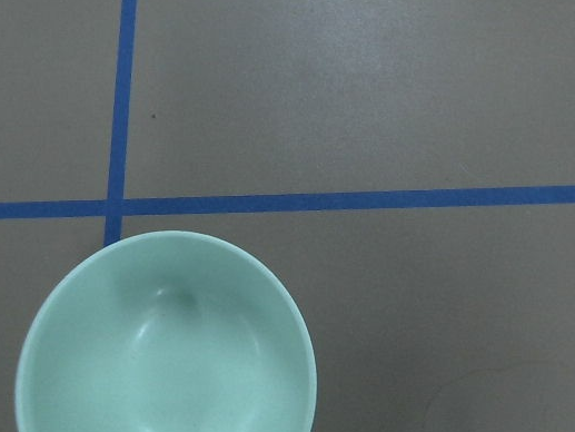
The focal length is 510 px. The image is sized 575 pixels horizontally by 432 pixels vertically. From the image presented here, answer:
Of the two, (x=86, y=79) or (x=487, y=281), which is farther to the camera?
(x=86, y=79)

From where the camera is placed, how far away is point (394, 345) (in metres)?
0.278

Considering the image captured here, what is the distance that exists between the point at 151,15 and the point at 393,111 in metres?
0.164

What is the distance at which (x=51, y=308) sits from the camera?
0.239 meters

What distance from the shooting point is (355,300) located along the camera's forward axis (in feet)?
0.929

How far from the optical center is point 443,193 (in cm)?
29.2

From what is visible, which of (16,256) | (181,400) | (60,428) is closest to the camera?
(60,428)

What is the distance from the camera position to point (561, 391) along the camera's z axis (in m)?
0.270

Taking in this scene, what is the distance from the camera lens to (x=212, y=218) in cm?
29.6

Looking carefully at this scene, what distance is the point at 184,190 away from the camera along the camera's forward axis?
0.300 m

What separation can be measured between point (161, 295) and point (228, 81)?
13.3 cm

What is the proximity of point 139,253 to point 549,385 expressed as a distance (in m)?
0.220

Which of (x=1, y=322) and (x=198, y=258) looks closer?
(x=198, y=258)

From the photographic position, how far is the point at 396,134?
299 millimetres

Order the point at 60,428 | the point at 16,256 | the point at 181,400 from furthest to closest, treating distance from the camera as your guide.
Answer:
the point at 16,256 > the point at 181,400 > the point at 60,428

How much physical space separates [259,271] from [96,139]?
146 mm

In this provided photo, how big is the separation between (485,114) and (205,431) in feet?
0.770

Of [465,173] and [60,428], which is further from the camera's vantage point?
[465,173]

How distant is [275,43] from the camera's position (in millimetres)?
314

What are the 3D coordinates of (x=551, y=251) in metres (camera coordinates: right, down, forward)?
(0.143, 0.019, 0.283)

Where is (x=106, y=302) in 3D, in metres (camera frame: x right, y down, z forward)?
(-0.093, 0.044, 0.261)

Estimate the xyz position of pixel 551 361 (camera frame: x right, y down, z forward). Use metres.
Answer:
(0.137, 0.076, 0.273)

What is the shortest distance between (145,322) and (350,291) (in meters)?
0.114
